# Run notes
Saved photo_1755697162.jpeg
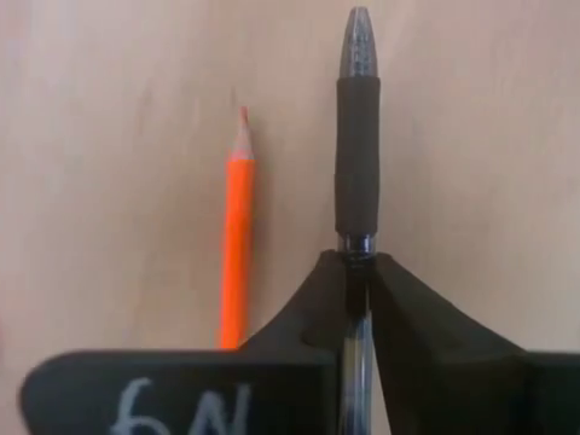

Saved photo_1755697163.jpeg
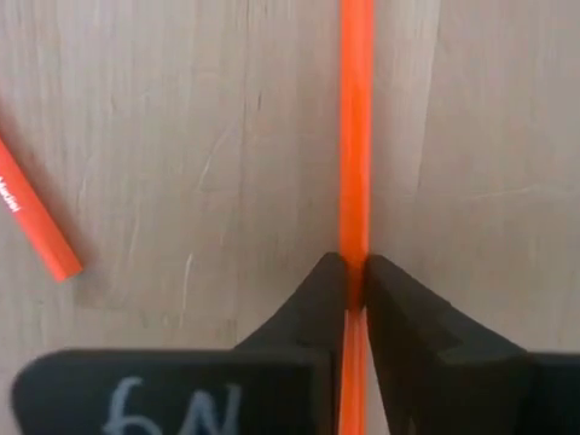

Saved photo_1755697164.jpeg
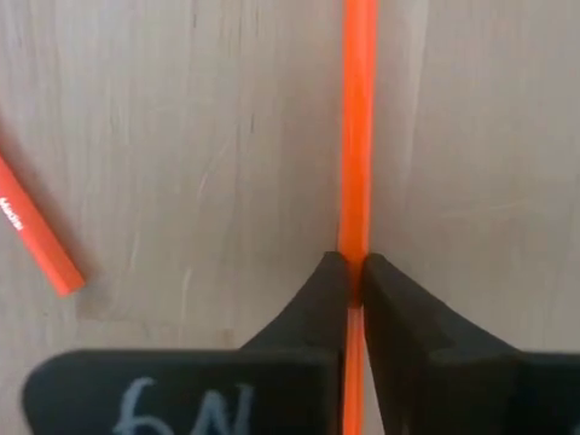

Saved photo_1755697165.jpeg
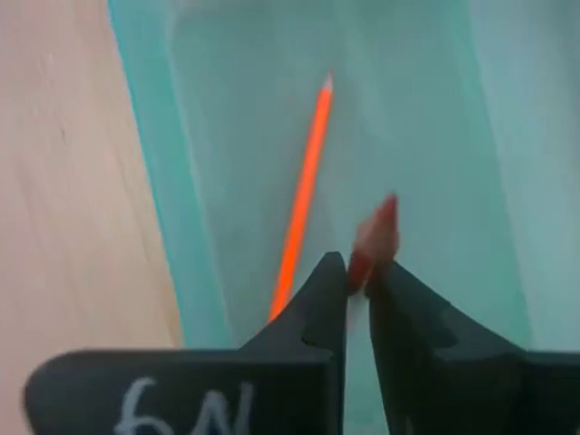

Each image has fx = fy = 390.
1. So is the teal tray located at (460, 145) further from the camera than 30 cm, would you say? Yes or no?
no
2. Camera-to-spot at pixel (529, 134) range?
21 cm
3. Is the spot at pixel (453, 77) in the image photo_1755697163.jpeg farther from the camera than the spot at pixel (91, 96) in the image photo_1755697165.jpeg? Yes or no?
no
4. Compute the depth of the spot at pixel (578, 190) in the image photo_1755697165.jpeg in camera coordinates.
22 cm
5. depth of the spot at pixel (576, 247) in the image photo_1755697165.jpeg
22 cm
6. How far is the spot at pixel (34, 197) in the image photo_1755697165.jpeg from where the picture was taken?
19 cm
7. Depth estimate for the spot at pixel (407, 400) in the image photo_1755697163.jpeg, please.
7 cm
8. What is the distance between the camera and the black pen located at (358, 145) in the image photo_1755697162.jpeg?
10 cm
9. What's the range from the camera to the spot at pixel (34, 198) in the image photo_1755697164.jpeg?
11 cm
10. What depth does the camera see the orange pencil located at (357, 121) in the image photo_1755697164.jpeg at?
10 cm
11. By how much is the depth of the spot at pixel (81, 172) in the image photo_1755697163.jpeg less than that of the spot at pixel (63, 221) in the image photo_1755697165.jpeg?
9 cm
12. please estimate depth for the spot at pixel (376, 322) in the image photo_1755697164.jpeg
9 cm
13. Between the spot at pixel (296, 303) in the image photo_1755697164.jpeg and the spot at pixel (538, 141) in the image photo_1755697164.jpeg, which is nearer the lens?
the spot at pixel (296, 303) in the image photo_1755697164.jpeg
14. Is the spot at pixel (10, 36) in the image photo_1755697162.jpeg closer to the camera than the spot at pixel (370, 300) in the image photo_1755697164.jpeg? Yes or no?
no
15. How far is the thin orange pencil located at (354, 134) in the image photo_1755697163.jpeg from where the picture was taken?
10 cm
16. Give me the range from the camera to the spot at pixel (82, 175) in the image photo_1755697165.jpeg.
20 cm
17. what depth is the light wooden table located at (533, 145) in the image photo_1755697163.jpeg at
10 cm
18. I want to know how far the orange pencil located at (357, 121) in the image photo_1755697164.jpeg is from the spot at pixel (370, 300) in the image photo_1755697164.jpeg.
4 cm
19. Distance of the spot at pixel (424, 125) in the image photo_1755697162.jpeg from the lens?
12 cm
